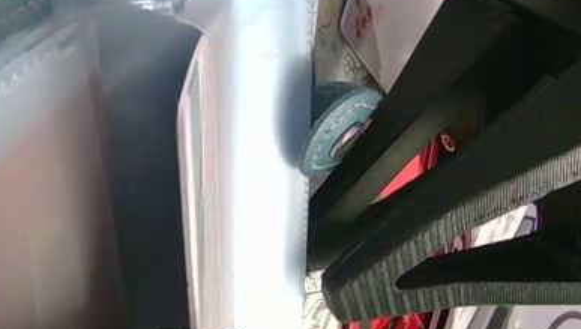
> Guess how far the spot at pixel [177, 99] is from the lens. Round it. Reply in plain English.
Depth: 10 cm.
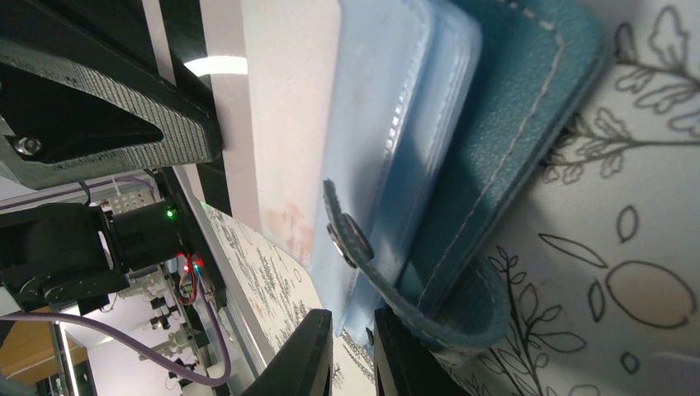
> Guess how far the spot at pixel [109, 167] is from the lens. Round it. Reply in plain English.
Depth: 12 cm.
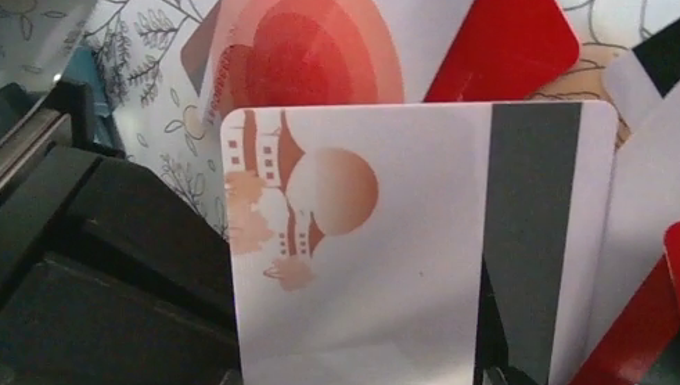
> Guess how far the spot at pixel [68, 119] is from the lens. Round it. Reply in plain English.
Depth: 13 cm.
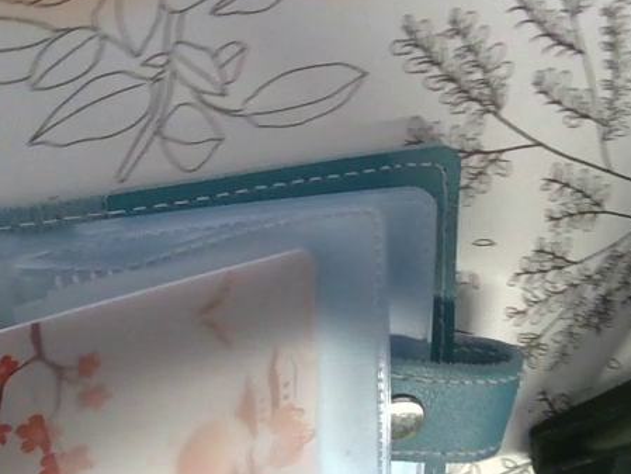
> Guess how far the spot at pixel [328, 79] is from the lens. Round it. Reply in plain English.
Depth: 10 cm.
